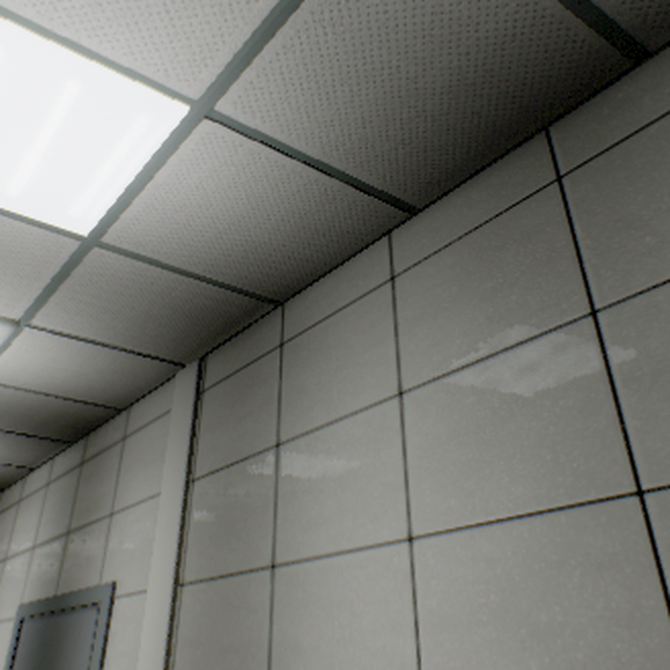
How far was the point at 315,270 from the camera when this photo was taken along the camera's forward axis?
9.91 ft

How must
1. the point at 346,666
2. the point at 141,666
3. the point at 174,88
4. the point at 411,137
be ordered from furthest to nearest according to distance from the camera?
the point at 141,666, the point at 346,666, the point at 411,137, the point at 174,88

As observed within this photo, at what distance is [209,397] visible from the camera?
148 inches

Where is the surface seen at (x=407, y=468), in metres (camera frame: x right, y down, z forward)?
(0.25, 0.44, 2.35)

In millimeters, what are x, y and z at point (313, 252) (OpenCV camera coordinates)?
(-98, -384, 2876)

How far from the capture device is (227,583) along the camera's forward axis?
310cm

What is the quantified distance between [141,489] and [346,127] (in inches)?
112

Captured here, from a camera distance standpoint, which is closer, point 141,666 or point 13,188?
point 13,188

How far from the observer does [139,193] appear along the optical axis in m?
2.48

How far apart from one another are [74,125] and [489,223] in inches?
58.2

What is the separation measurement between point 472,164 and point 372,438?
1083mm

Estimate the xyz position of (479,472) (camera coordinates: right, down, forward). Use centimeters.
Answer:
(44, 40, 210)

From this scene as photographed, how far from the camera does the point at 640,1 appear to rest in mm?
1696

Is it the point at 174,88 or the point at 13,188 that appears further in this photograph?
the point at 13,188

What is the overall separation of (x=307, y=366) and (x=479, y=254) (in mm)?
1045

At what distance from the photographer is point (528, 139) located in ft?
7.33

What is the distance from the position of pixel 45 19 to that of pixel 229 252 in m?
1.30

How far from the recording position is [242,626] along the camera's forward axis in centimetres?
293

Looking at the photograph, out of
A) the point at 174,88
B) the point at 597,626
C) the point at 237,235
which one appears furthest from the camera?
the point at 237,235

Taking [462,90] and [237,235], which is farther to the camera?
[237,235]

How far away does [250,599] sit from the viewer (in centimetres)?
293

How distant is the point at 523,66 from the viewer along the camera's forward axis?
1.91 meters

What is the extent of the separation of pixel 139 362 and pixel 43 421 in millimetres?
1475
